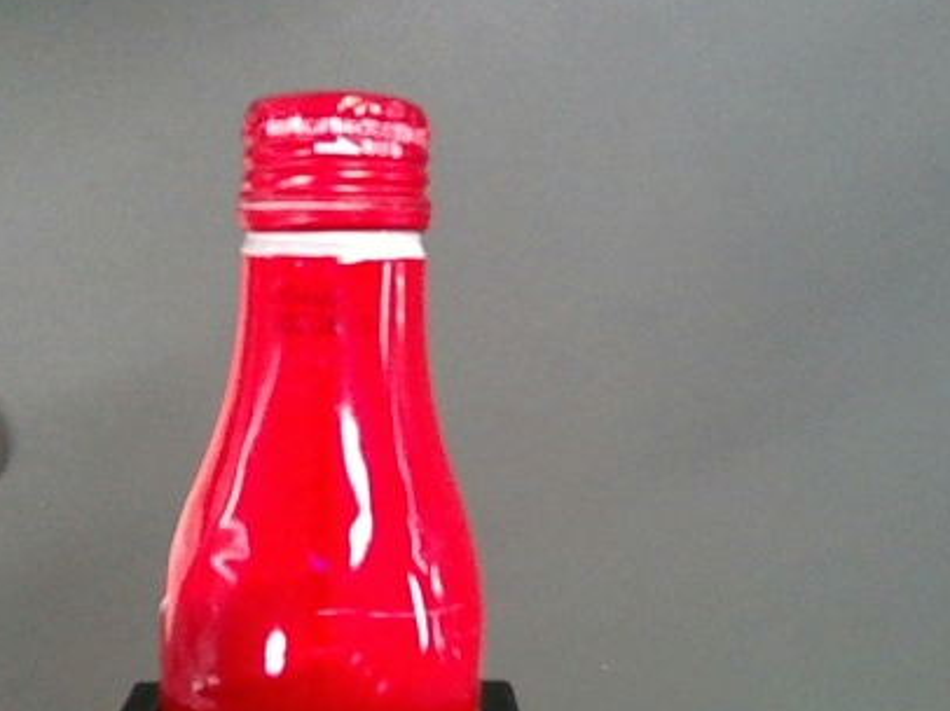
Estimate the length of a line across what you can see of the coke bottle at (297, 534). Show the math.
Real size ≈ 4.3 cm
Edge pixels: (176, 534), (469, 534)
Size in pixels = 469 − 176 = 293 px
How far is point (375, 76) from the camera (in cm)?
45.3
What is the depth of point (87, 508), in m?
0.50
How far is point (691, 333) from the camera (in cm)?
51.2
